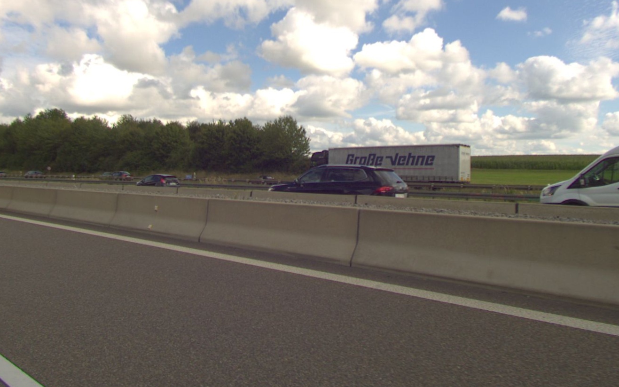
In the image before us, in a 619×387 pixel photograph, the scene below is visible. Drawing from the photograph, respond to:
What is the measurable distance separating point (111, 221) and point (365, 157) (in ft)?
119

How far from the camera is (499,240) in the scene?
579cm

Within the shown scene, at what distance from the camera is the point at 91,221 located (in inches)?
464

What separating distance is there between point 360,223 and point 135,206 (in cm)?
610

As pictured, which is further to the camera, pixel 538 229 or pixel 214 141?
pixel 214 141

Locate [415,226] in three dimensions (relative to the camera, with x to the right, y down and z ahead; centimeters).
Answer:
(143, 43, 650)

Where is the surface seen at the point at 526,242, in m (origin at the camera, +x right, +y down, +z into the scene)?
(2.50, 0.54, 5.61)

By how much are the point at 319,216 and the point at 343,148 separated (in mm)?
40112

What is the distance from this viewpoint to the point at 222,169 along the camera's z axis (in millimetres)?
70814

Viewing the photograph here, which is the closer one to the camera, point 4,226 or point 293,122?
point 4,226

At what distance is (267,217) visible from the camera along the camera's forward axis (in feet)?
26.8

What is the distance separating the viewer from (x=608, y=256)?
16.9 feet

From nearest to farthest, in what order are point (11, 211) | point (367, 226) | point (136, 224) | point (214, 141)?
point (367, 226)
point (136, 224)
point (11, 211)
point (214, 141)

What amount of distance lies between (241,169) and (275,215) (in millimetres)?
61441

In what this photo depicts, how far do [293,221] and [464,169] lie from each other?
34.7 meters

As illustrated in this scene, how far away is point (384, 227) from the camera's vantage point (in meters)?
6.72

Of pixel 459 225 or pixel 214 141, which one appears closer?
pixel 459 225

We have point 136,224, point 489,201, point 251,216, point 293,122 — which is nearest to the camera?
point 251,216

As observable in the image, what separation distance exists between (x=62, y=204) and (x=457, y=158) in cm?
3343

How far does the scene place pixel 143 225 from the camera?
10325 mm

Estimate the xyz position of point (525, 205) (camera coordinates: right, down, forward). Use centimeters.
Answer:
(394, 20, 885)

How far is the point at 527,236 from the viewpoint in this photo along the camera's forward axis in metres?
5.62

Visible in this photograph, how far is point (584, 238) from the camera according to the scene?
17.4 ft
